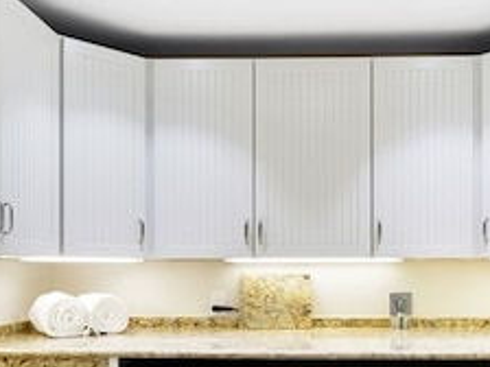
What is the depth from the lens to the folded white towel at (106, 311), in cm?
314.3
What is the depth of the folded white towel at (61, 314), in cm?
302.5
